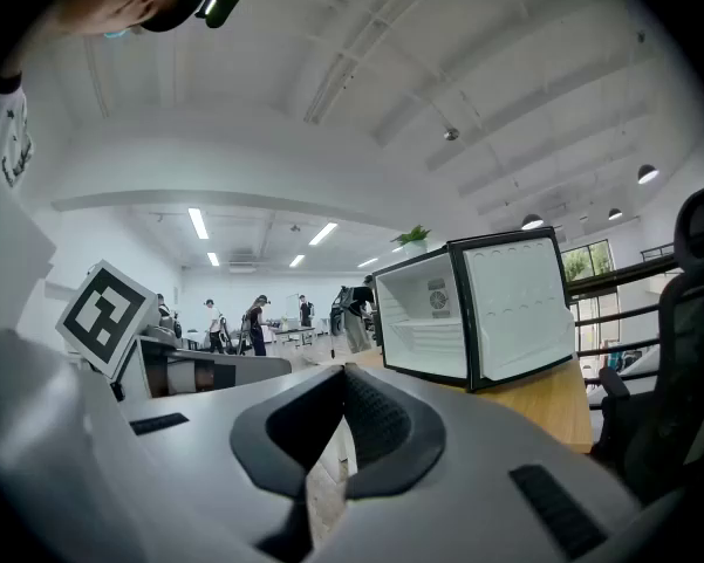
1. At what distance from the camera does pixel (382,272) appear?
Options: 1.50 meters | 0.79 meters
0.79 meters
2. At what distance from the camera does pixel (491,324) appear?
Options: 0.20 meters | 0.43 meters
0.43 meters
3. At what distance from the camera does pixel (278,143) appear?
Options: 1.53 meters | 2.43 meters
1.53 meters
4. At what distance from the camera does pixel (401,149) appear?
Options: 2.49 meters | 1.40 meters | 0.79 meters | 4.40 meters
2.49 meters
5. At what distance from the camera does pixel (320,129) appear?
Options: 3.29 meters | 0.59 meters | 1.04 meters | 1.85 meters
1.85 meters
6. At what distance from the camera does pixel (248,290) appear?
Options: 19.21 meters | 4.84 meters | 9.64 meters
4.84 meters
